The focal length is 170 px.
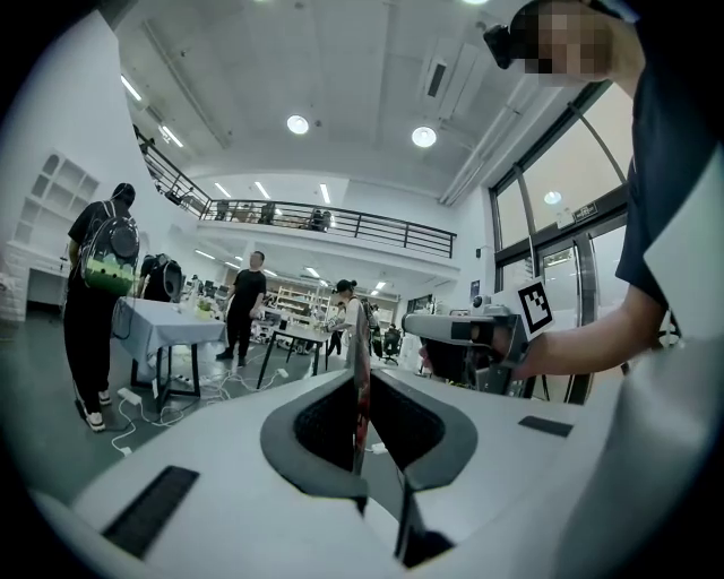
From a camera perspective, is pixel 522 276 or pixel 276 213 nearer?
pixel 522 276

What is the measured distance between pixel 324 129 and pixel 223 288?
811.9 centimetres

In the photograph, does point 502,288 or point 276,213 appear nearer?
point 502,288

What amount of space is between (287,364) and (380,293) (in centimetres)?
508.4

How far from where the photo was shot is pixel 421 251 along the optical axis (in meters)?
4.616

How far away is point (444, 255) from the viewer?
4.903 meters

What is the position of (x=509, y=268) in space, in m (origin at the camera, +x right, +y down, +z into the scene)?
(3.270, -0.379, 3.165)

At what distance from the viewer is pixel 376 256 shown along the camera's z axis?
4.590m

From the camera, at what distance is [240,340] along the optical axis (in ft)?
8.071

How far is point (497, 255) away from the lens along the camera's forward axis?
336.5 cm

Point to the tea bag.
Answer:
(359, 391)

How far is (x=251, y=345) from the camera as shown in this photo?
11.229 feet

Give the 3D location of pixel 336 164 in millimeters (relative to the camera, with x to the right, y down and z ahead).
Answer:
(-912, -4050, 5007)

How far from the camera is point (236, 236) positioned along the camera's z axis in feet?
14.799

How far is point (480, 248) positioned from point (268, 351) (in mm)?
4722

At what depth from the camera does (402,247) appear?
483.3 cm

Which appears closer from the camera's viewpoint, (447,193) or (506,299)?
(506,299)

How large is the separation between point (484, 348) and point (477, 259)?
448.1 centimetres
